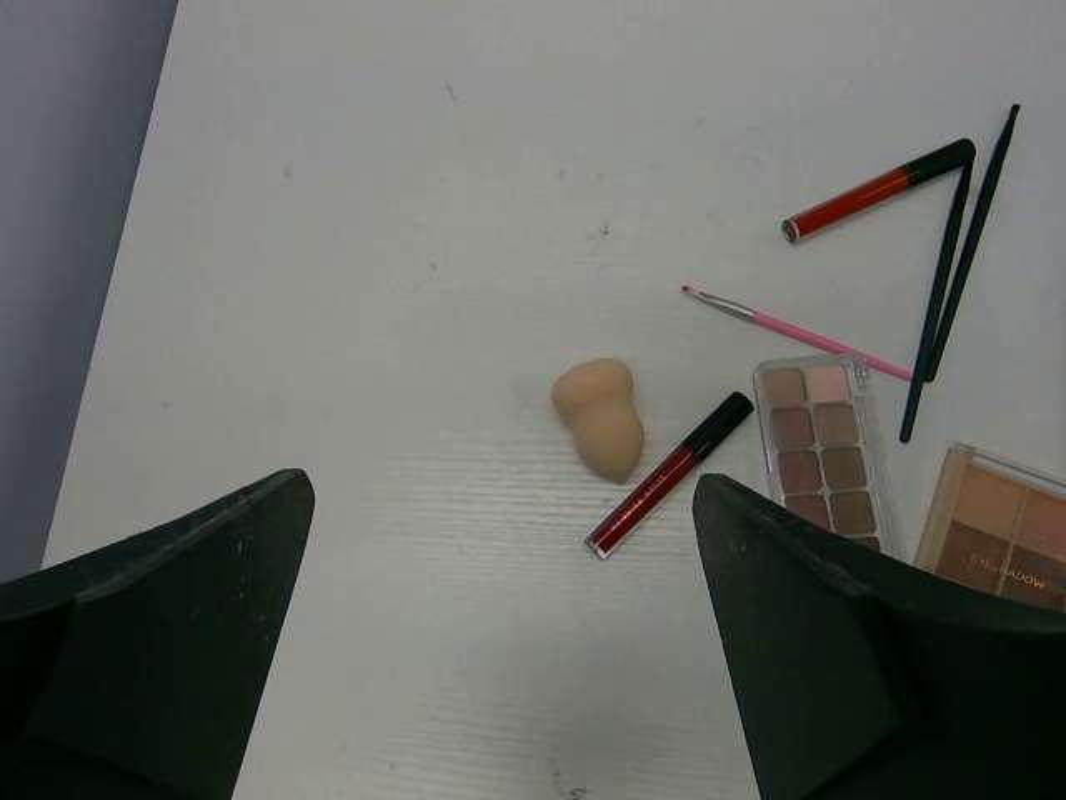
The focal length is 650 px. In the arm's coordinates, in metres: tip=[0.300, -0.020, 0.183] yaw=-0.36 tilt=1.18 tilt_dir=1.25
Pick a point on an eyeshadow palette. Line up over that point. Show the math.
Eyeshadow palette: at (816, 400)
Where the gripper would land: (547, 550)
Gap right in the image ≈ 0.132 m
Gap up in the image ≈ 0.070 m
Image right, in the arm's axes = (cos(yaw), sin(yaw)) = (cos(-0.36), sin(-0.36)) = (0.936, -0.352)
Image up, in the arm's axes = (-sin(yaw), cos(yaw)) = (0.352, 0.936)
Move = gap right * image right + gap up * image up = 0.132 * (0.936, -0.352) + 0.070 * (0.352, 0.936) = (0.148, 0.019) m
Goal = tip + move = (0.300, -0.020) + (0.148, 0.019) = (0.448, -0.001) m
Length of the move = sqrt(0.148^2 + 0.019^2) = 0.149 m
Lined up already (within 0.02 m)? 0.149 >= 0.02, so no
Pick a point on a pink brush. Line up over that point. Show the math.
Pink brush: at (735, 309)
Where the gripper would land: (547, 550)
Gap right in the image ≈ 0.096 m
Gap up in the image ≈ 0.119 m
Image right, in the arm's axes = (cos(yaw), sin(yaw)) = (cos(-0.36), sin(-0.36)) = (0.936, -0.352)
Image up, in the arm's axes = (-sin(yaw), cos(yaw)) = (0.352, 0.936)
Move = gap right * image right + gap up * image up = 0.096 * (0.936, -0.352) + 0.119 * (0.352, 0.936) = (0.132, 0.078) m
Goal = tip + move = (0.300, -0.020) + (0.132, 0.078) = (0.432, 0.058) m
Length of the move = sqrt(0.132^2 + 0.078^2) = 0.153 m
Lined up already (within 0.02 m)? 0.153 >= 0.02, so no
